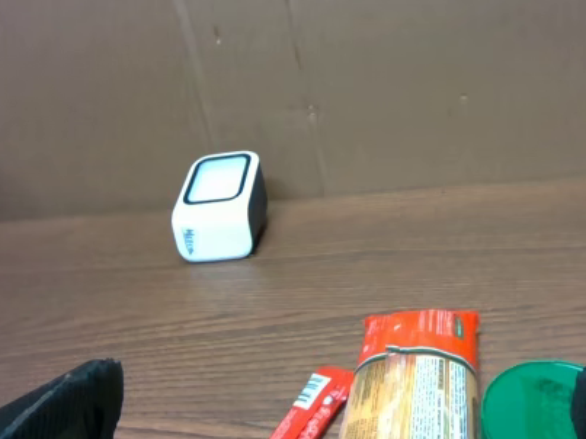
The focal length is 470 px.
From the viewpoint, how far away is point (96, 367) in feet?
0.306

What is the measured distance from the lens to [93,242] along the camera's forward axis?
67.4cm

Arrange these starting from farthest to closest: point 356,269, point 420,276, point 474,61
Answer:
point 474,61
point 356,269
point 420,276

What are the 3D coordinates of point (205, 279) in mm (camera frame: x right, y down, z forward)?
(-90, 64, 517)

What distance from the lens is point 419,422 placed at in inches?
9.78

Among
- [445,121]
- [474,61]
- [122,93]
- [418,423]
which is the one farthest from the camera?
[122,93]

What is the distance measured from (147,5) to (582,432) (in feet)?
2.135

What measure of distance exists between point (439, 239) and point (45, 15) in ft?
1.923

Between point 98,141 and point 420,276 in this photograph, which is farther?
point 98,141

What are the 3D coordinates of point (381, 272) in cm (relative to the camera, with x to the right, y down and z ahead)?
(8.7, 5.2, 45.3)

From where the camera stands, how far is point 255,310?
1.461 feet

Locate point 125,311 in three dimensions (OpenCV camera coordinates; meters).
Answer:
(-0.164, 0.092, 0.494)

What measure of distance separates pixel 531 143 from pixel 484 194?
0.083 meters

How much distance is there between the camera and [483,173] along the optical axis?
57.5cm

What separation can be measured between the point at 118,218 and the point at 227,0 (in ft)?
1.169

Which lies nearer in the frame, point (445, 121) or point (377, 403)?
point (377, 403)

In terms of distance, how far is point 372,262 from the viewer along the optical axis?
0.473 metres

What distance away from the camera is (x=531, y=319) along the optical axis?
349 millimetres

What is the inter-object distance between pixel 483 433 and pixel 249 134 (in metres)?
0.522

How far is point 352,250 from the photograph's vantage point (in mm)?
503

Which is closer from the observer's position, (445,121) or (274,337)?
(274,337)

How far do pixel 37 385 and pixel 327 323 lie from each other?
0.807 feet

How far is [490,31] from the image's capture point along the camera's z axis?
0.500 m
